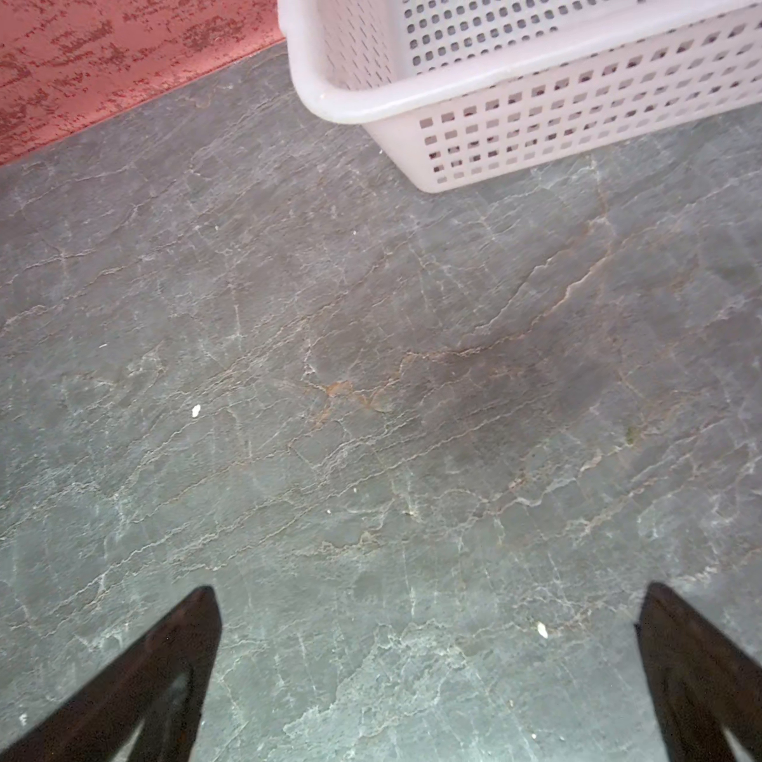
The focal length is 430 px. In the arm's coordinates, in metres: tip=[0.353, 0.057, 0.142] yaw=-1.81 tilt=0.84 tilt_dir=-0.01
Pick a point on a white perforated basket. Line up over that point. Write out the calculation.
White perforated basket: pixel (341, 105)
Spot straight below the gripper: (483, 570)
Error right in the image ≈ -0.037 m
Error up in the image ≈ 0.172 m
Image right, in the arm's axes = (cos(yaw), sin(yaw)) = (cos(-1.81), sin(-1.81)) = (-0.237, -0.972)
Image up, in the arm's axes = (-sin(yaw), cos(yaw)) = (0.972, -0.237)
Move = error right · image right + error up · image up = -0.037 · (-0.237, -0.972) + 0.172 · (0.972, -0.237) = (0.176, -0.005) m
Target = tip + move = (0.353, 0.057) + (0.176, -0.005) = (0.529, 0.052) m
Length of the move = √(0.176² + (-0.005)²) = 0.176 m
Lined up already (within 0.02 m)? 0.176 ≥ 0.02, so no
